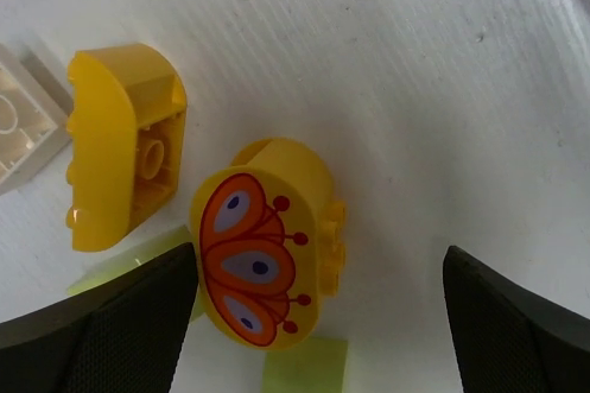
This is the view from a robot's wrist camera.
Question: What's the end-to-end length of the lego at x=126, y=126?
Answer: 6 cm

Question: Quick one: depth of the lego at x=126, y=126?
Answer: 13 cm

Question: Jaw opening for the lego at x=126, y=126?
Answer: 3 cm

